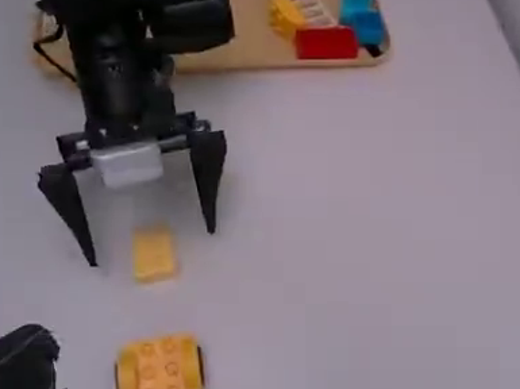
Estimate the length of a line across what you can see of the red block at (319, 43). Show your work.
Physical size ≈ 6.6 cm
Edges: (295, 45), (355, 41)
Size in the image = √((355 − 295)² + (45 − 41)²) = 60 px
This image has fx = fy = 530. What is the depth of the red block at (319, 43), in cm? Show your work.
Distance from the camera = focal length × physical size / size in the image = 530 × 6.6 / 60 = 58.3 cm
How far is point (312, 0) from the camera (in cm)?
60.9
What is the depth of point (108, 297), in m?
0.416
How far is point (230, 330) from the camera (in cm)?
41.5
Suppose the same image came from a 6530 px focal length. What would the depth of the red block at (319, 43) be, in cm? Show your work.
Distance from the camera = focal length × physical size / size in the image = 6530 × 6.6 / 60 = 718.3 cm
